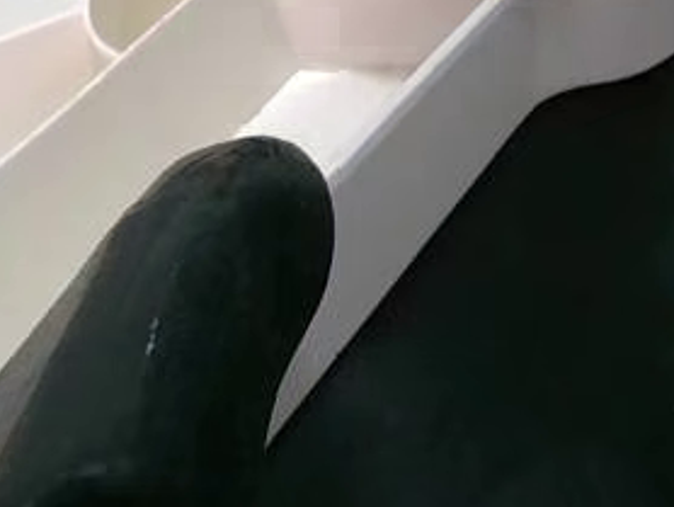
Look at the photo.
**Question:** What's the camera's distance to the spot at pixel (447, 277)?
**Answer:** About 177 millimetres.

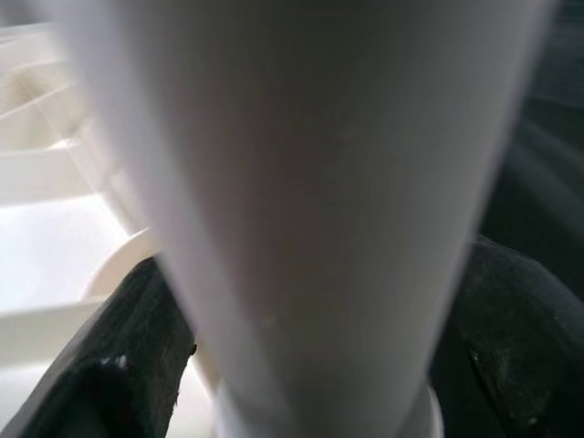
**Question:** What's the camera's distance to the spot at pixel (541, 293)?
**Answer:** About 63 millimetres.

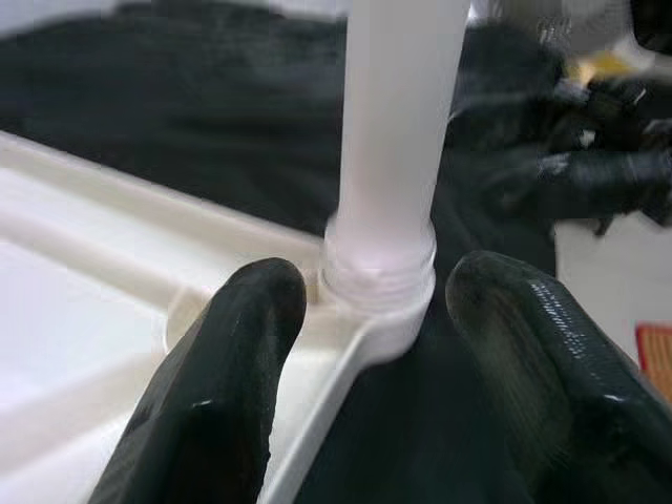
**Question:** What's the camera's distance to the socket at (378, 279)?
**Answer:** About 189 millimetres.

